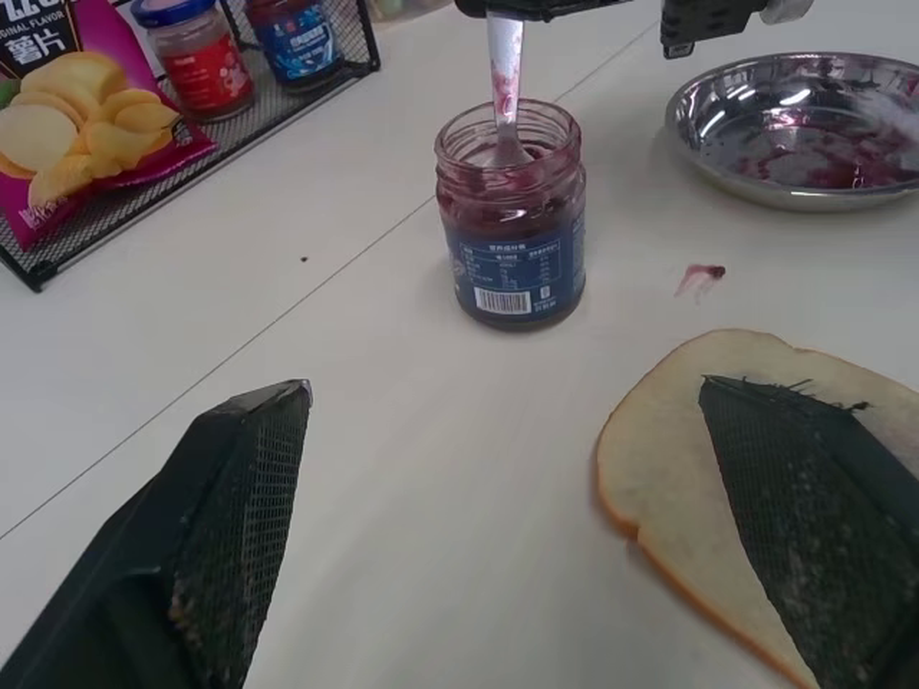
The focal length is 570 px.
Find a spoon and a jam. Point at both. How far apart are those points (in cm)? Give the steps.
Spoon: at (503, 89), depth ≈ 21.1 cm
Jam: at (513, 216), depth ≈ 19.9 cm
Gap in the image plane ≈ 5.0 cm
Depth gap = 21.1 - 19.9 = 1.2 cm
Distance = sqrt(gap in the image plane^2 + depth gap^2) = sqrt(5.0^2 + 1.2^2) = 5.1 cm
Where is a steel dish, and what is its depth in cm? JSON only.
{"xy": [804, 128], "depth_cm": 30.6}
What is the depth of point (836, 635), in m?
0.067
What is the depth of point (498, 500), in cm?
19.6
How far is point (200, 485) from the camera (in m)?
0.063
